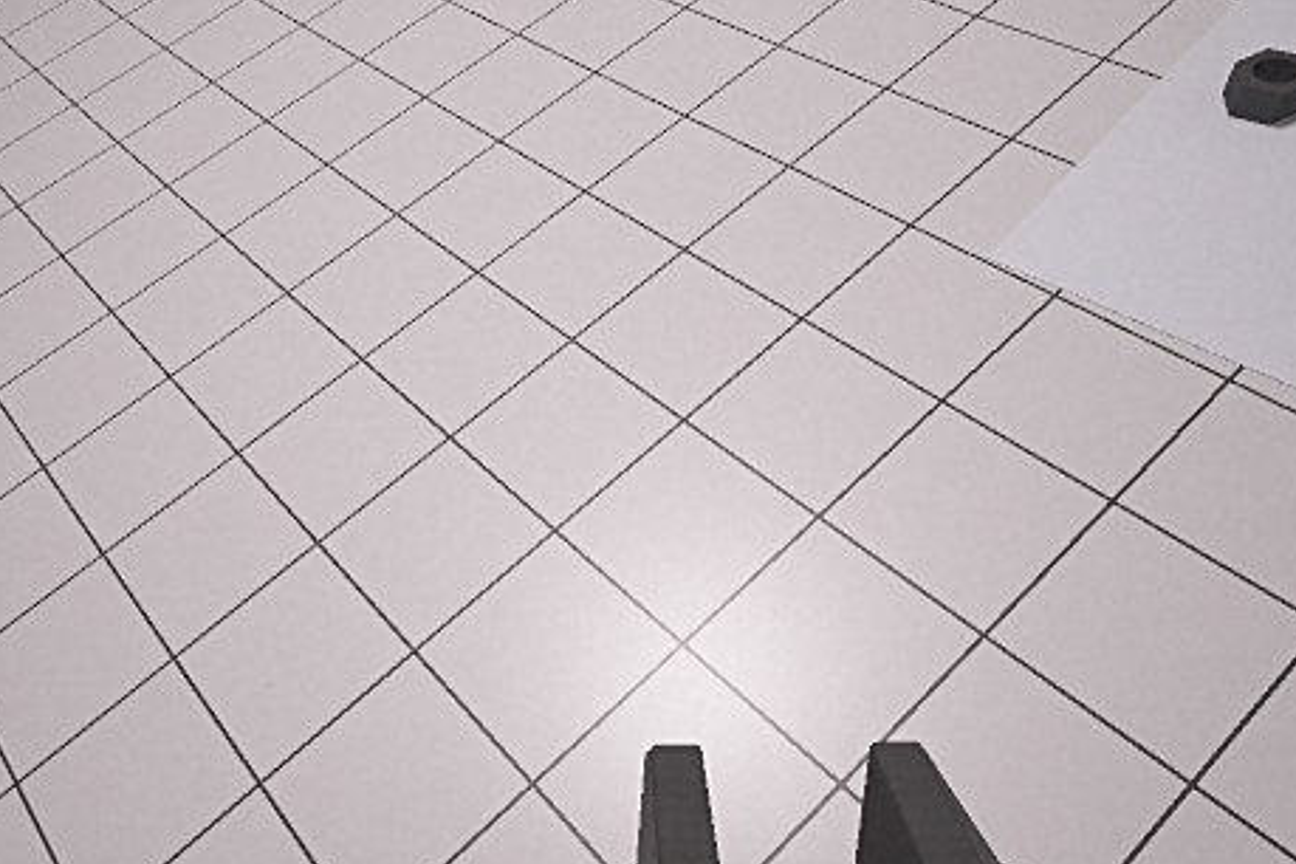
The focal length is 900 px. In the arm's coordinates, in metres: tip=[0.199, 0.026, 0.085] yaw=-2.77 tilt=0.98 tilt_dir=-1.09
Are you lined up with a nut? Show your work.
Nut: at (1269, 86)
Where the gripper would land if it went straight down: (781, 845)
Gap right in the picture: about 0.133 m
Gap up in the picture: about 0.171 m
Picture right, in the arm's axes = (cos(yaw), sin(yaw)) = (cos(-2.77), sin(-2.77)) = (-0.932, -0.363)
Picture up, in the arm's axes = (-sin(yaw), cos(yaw)) = (0.363, -0.932)
Move = gap right * picture right + gap up * picture up = 0.133 * (-0.932, -0.363) + 0.171 * (0.363, -0.932) = (-0.062, -0.208) m
Target = tip + move = (0.199, 0.026) + (-0.062, -0.208) = (0.137, -0.182) m
Length of the move = sqrt((-0.062)^2 + (-0.208)^2) = 0.217 m
Lined up (within 0.02 m)? 0.217 >= 0.02, so no
